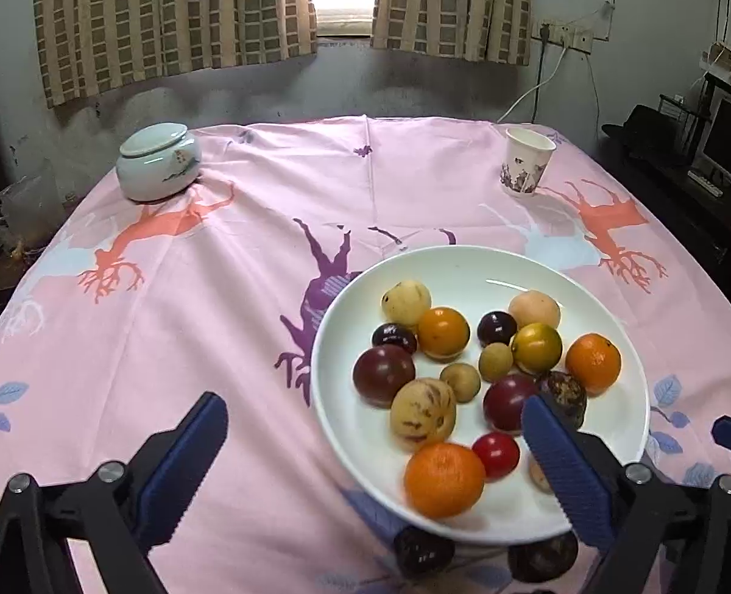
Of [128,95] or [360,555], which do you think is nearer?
[360,555]

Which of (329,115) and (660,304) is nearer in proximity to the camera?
(660,304)

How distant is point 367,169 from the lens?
1.688ft

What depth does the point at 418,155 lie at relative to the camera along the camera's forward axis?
549mm

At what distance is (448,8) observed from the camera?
0.739 meters

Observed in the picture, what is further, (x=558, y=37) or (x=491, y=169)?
(x=558, y=37)

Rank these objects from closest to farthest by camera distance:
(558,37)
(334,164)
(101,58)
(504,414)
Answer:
1. (504,414)
2. (334,164)
3. (101,58)
4. (558,37)

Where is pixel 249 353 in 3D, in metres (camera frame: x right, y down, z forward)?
(-0.093, 0.045, 0.288)

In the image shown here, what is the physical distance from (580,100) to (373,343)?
1.310 m

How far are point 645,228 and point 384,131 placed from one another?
1.498ft

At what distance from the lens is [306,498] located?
8.24 inches

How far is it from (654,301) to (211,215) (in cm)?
53.2

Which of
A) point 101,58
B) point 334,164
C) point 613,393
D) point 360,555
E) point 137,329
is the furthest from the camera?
point 101,58

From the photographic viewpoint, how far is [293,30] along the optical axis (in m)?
0.825

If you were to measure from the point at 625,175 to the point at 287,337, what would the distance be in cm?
129.1

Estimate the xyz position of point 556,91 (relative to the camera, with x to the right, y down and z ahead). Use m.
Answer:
(0.655, -0.707, 1.025)

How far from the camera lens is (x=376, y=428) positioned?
238 millimetres

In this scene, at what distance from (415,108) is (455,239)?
2.840 feet

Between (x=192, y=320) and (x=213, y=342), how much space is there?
0.037 m

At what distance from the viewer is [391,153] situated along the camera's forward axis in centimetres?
54.9

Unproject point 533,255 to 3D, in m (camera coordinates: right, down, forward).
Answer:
(0.184, -0.045, 0.381)

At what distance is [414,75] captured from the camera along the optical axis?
3.288ft

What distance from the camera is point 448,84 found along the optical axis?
1026 millimetres
